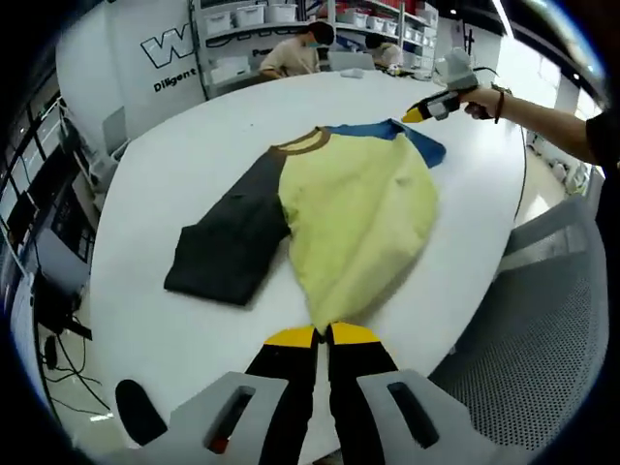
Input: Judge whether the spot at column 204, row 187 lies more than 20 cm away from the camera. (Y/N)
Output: Y
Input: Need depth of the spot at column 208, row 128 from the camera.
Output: 50.1 cm
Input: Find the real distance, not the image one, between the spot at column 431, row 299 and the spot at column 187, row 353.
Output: 27.1 cm
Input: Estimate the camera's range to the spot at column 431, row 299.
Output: 18.9 cm
